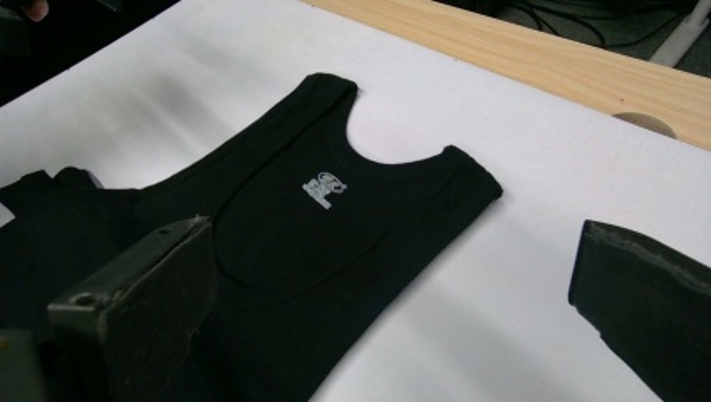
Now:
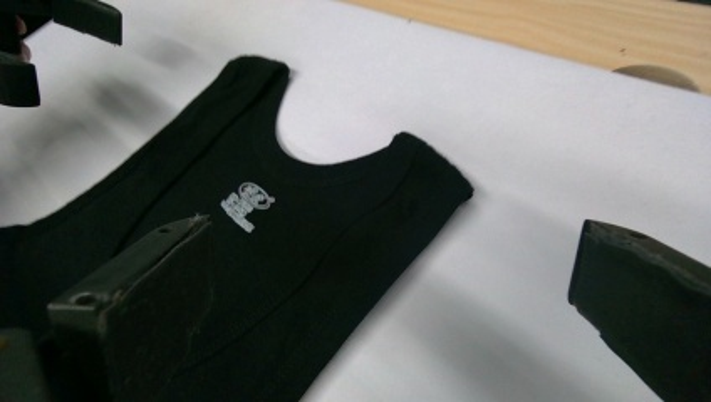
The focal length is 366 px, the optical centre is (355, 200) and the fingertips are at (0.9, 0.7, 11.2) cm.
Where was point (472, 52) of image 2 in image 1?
[505, 90]
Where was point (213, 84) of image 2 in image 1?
[294, 93]
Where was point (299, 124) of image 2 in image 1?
[365, 131]
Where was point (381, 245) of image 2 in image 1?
[431, 225]
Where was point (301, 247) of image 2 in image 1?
[369, 222]
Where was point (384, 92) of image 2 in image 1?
[435, 113]
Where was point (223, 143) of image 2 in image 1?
[304, 140]
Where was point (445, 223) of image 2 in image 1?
[479, 214]
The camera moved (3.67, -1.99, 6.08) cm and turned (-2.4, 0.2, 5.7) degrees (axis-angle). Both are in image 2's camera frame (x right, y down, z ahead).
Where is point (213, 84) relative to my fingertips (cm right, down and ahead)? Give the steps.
Same point in image 1: (294, 93)
Lens distortion: small
Without the rotation = (294, 93) rotated by (2.4, -0.2, -5.7) degrees = (281, 83)
Disparity in x = 281 - 213 = 68 px
Pixels from centre = 281 - 355 = -74 px
Depth = (focal length * move right - pixels from centre * move ahead) / disparity = (366 * 3.67 - (-74) * 6.08) / 68 = (1343.22 - (-449.92)) / 68 = 1793.14 / 68 = 26.4 cm
Right of the camera = (x - centre x) * depth / focal length = (213 - 355) * 26.4 / 366 = -10.2 cm
Down from the camera = (y - centre y) * depth / focal length = (84 - 200) * 26.4 / 366 = -8.4 cm
From the fingertips = (right, down, depth) - fingertips = (-10.2, -8.4, 26.4) - (0.9, 0.7, 11.2) = (-11.1, -9.1, 15.2) cm
If I closed now, would that point be between the fingertips? no
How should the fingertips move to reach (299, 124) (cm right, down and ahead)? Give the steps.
Same point in image 1: (365, 131)
Lens distortion: small
Without the rotation = (365, 131) rotated by (2.4, -0.2, -5.7) degrees = (356, 114)
Disparity in x = 356 - 299 = 57 px
Pixels from centre = 356 - 355 = 1 px
Depth = (focal length * move right - pixels from centre * move ahead) / disparity = (366 * 3.67 - 1 * 6.08) / 57 = (1343.22 - 6.08) / 57 = 1337.14 / 57 = 23.5 cm
Right of the camera = (x - centre x) * depth / focal length = (299 - 355) * 23.5 / 366 = -3.6 cm
Down from the camera = (y - centre y) * depth / focal length = (124 - 200) * 23.5 / 366 = -4.9 cm
From the fingertips = (right, down, depth) - fingertips = (-3.6, -4.9, 23.5) - (0.9, 0.7, 11.2) = (-4.5, -5.6, 12.3) cm
If I closed now, would that point be between the fingertips? no
